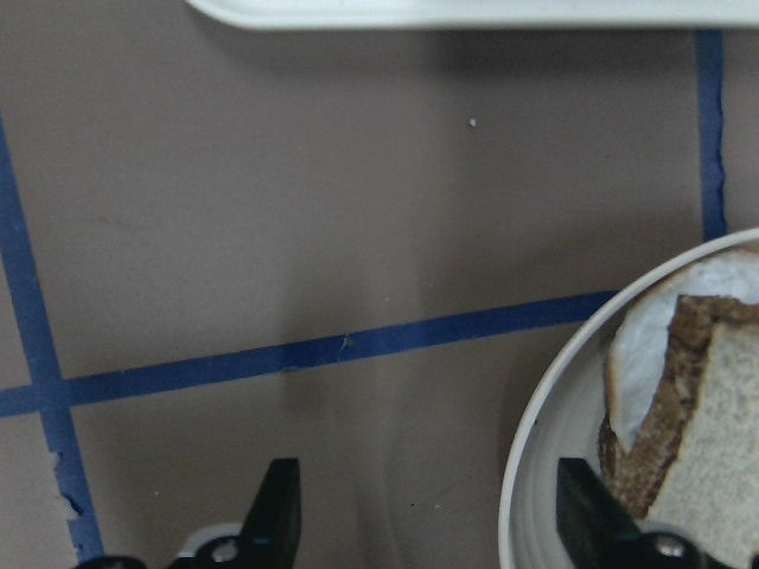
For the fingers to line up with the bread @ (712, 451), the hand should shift 82 mm right.
